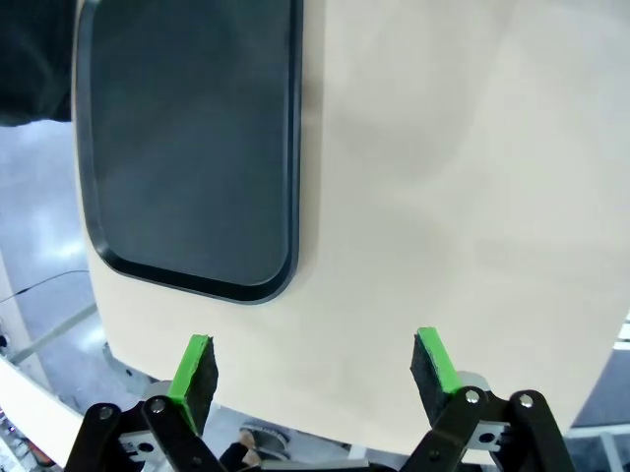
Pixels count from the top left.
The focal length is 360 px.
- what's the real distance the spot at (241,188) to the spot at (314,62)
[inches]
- roughly 4.7 in
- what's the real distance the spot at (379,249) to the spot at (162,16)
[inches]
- roughly 11.4 in
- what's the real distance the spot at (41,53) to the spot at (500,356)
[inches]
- roughly 24.5 in
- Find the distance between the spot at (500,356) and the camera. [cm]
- roughly 27.3 cm
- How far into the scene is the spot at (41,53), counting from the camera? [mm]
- roughly 314 mm
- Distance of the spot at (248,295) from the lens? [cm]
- roughly 32.0 cm
